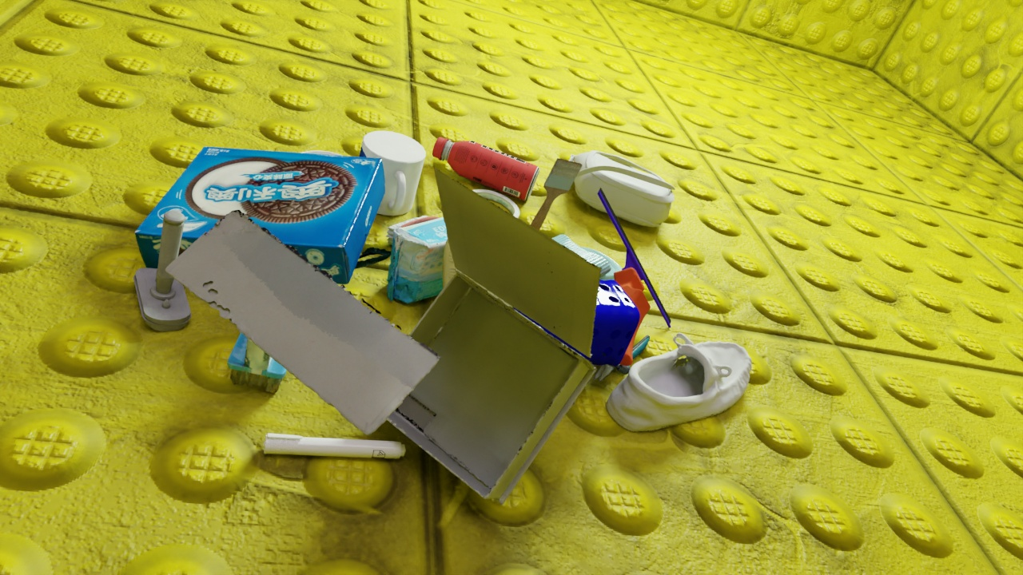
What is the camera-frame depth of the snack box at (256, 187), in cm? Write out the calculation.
Edge pixels: (151, 210), (371, 227)
True span across the line of sight ≈ 26.4 cm
Apparent span = √((371 − 151)² + (227 − 210)²) = 221 px
Focal length ≈ 730 px
Depth = focal length × true span / apparent span = 730 × 26.4 / 221 = 87.2 cm
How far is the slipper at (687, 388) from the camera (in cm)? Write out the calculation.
Edge pixels: (622, 427), (741, 345)
True span across the line of sight ≈ 18.0 cm
Apparent span = √((741 − 622)² + (427 − 345)²) = 145 px
Depth = focal length × true span / apparent span = 730 × 18.0 / 145 = 90.6 cm
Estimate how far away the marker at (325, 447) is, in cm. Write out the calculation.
Edge pixels: (263, 443), (405, 450)
True span across the line of sight ≈ 13.5 cm
Apparent span = √((405 − 263)² + (450 − 443)²) = 142 px
Depth = focal length × true span / apparent span = 730 × 13.5 / 142 = 69.4 cm
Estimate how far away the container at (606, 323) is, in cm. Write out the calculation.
Edge pixels: (528, 318), (639, 313)
True span across the line of sight ≈ 12.7 cm
Apparent span = √((639 − 528)² + (318 − 313)²) = 111 px
Depth = focal length × true span / apparent span = 730 × 12.7 / 111 = 83.5 cm
